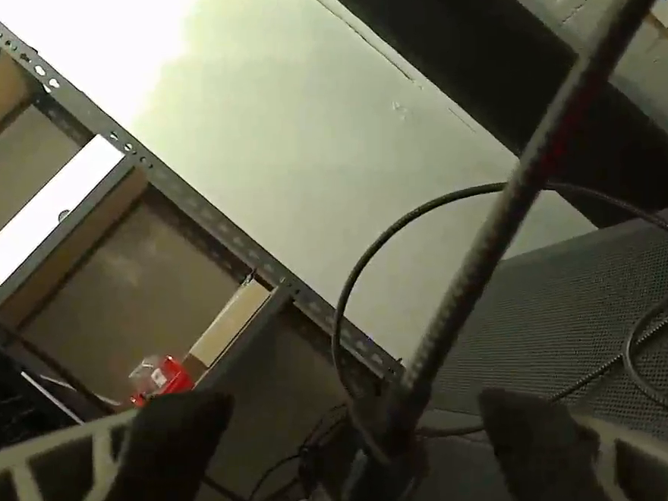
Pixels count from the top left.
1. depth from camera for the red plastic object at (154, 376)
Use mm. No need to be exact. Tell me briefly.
From the viewpoint of this photo, the red plastic object at (154, 376) is 1373 mm away.
